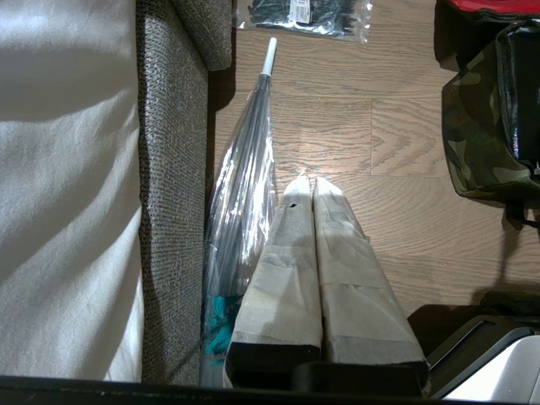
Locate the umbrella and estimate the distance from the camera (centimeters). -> (x=242, y=186), 60.0 cm
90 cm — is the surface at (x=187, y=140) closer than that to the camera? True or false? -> true
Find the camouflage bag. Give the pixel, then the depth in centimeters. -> (x=472, y=140), 54.7 cm
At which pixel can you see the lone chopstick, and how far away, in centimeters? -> I can't spot any lone chopstick.
